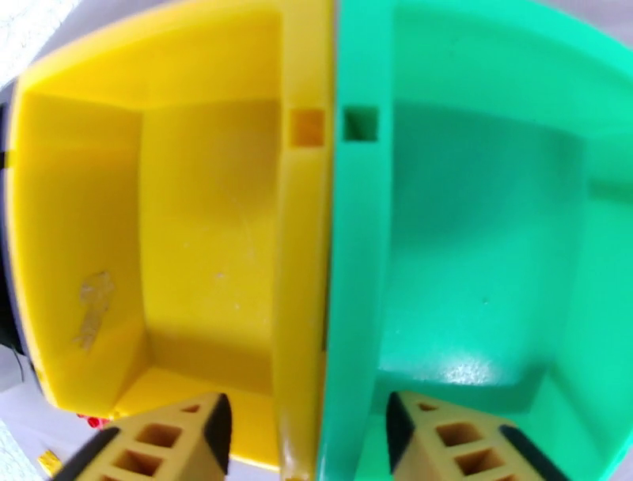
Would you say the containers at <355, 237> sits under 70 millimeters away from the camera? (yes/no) Yes.
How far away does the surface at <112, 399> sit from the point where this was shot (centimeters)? 13.2 centimeters.
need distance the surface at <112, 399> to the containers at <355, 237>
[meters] approx 0.156 meters
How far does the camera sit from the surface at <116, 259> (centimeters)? I'd say 13.9 centimeters.
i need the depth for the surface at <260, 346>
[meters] Roughly 0.151 meters.
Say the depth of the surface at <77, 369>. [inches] 4.3 inches, roughly.
